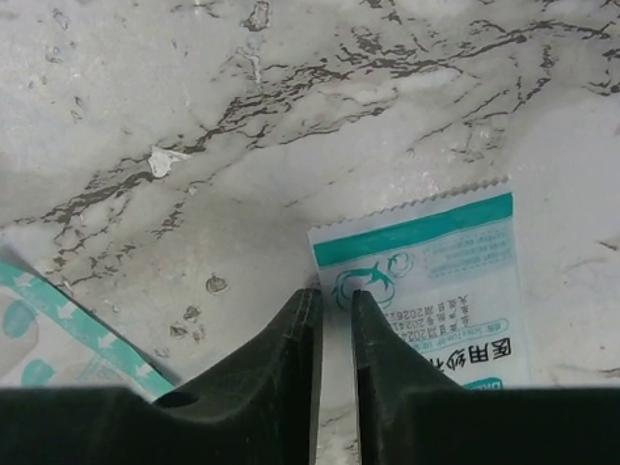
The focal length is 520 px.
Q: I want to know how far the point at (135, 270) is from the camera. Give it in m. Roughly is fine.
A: 0.15 metres
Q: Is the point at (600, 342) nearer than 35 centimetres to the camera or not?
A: Yes
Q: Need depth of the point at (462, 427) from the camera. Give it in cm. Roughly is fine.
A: 3 centimetres
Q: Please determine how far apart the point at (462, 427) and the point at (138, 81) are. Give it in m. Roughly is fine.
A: 0.12 metres
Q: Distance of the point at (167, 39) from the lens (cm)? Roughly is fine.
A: 13 centimetres
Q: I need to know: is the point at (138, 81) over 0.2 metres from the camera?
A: No
